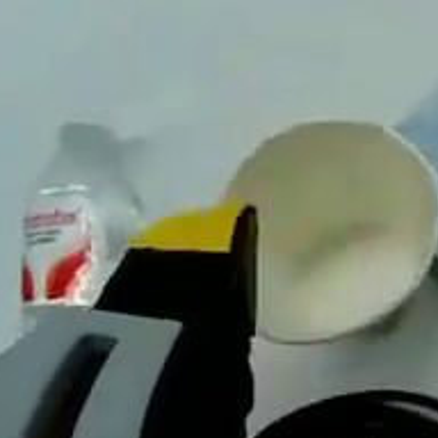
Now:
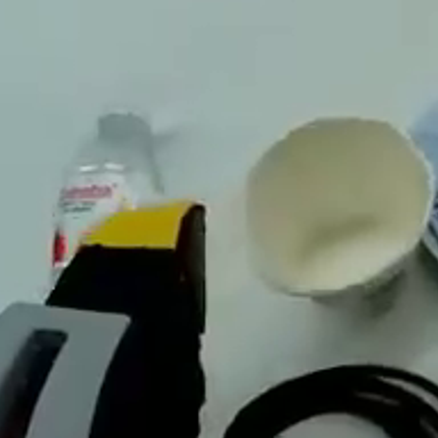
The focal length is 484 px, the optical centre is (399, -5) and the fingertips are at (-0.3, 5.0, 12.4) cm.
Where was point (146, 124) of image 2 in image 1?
[112, 134]
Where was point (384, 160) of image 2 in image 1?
[378, 168]
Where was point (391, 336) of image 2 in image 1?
[403, 356]
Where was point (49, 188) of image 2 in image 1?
[16, 213]
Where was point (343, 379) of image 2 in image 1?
[353, 408]
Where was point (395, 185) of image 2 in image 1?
[395, 196]
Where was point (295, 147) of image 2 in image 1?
[276, 157]
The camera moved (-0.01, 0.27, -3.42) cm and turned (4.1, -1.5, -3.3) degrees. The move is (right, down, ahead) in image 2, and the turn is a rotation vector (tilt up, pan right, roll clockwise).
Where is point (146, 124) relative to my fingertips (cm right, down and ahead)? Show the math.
Match in image 1: (112, 134)
Lens distortion: too large to triangulate
Depth ≈ 24.0 cm
Right of the camera ≈ -14.4 cm
Down from the camera ≈ 7.3 cm
From the fingertips = (right, down, depth) - fingertips = (-14.4, 7.3, 24.0) - (-0.3, 5.0, 12.4) = (-14.1, 2.3, 11.6) cm
If I closed now, would that point be between the fingertips? no
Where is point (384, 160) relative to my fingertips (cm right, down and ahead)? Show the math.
Match in image 1: (378, 168)
Lens distortion: small
Corrected for the turn = (378, 168) rotated by (-4.1, 1.5, 3.3) degrees = (379, 207)
Disparity in y = 207 - 160 = 47 px
Pixels from centre = 207 - (-5) = 212 px
Depth = (focal length × move down - pixels from centre × move ahead) / disparity = (484 × 0.27 - 212 × (-3.42)) / 47 = (130.68 - (-725.04)) / 47 = 855.72 / 47 = 18.2 cm
Right of the camera ≈ -0.6 cm
Down from the camera ≈ 6.5 cm
From the fingertips = (right, down, depth) - fingertips = (-0.6, 6.5, 18.2) - (-0.3, 5.0, 12.4) = (-0.3, 1.5, 5.8) cm
If I closed now, would that point be between the fingertips? no
